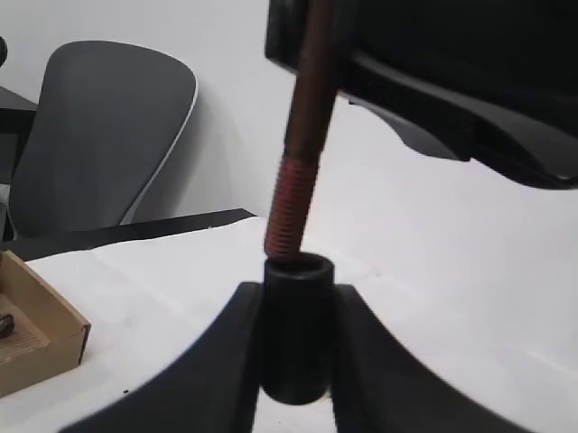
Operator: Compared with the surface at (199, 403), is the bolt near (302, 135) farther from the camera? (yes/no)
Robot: Yes.
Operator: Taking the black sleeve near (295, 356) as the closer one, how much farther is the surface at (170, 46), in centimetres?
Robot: 91.3
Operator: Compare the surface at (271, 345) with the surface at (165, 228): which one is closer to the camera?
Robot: surface at (271, 345)
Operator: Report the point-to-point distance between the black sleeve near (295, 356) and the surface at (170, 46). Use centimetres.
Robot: 102.5
